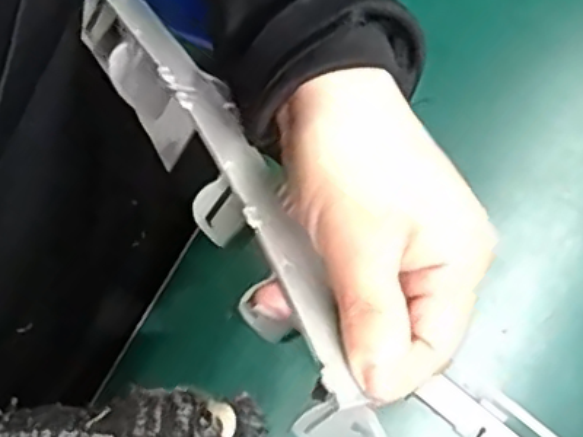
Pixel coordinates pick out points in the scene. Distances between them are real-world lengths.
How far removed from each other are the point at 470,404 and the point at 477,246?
0.233 m

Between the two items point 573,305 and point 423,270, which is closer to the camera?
point 423,270

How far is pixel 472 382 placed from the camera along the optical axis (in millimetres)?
469

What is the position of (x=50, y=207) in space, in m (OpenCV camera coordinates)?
(-0.136, -0.006, 0.454)

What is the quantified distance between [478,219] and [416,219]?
0.021 m

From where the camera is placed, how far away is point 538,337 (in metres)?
0.489

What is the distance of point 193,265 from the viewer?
0.483 metres

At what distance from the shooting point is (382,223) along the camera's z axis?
25.7 cm

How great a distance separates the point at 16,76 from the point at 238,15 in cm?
8.7

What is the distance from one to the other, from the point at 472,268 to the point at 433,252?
0.044 ft

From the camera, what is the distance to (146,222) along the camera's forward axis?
552 mm

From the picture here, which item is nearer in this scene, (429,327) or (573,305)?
(429,327)

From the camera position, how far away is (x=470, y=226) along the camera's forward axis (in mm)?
262

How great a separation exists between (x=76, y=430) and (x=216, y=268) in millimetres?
251

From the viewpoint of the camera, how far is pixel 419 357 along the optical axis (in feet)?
0.837

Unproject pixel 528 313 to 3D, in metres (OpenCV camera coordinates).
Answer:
(0.143, 0.058, 0.494)

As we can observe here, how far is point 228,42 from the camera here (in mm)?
318

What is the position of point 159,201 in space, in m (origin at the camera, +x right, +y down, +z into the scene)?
(-0.092, -0.011, 0.562)

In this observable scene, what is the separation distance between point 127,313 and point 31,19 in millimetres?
305

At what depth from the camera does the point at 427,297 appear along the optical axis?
0.258 m
